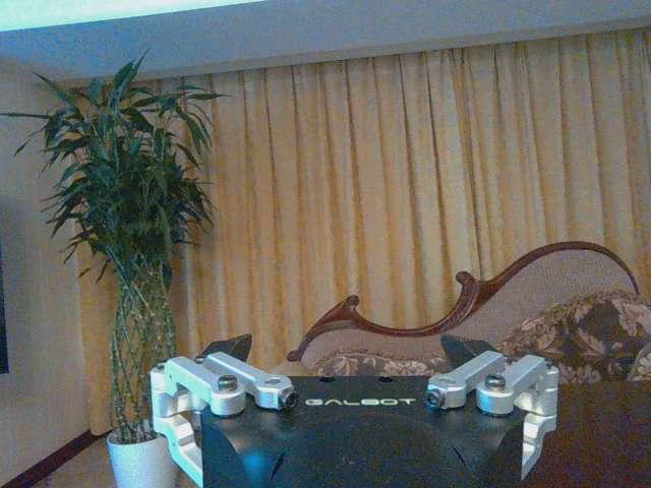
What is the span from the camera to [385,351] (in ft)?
6.157

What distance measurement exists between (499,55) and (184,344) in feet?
8.987

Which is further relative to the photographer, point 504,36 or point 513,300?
point 504,36

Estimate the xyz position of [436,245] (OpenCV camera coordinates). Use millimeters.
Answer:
(673, -22, 2482)

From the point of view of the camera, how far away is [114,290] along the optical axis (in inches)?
99.66

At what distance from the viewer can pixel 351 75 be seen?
2.574 m

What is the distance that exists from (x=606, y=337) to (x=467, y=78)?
5.674ft

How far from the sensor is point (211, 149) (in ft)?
8.575

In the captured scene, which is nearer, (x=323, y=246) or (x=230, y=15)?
(x=230, y=15)

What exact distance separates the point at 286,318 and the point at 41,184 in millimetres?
1692

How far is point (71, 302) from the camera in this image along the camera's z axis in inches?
101.07

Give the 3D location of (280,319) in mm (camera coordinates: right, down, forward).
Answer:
(-309, 457, 2592)

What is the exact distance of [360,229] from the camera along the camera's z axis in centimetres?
255.2

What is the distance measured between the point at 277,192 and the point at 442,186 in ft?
3.435

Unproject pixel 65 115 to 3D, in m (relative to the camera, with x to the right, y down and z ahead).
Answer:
(-1.281, -0.653, 1.937)

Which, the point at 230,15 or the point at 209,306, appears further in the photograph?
the point at 209,306

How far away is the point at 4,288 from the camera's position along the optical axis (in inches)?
83.01

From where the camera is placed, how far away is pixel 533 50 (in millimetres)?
2533

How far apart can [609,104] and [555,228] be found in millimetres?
847

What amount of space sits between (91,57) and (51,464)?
2330 millimetres

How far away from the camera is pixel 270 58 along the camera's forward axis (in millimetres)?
2465
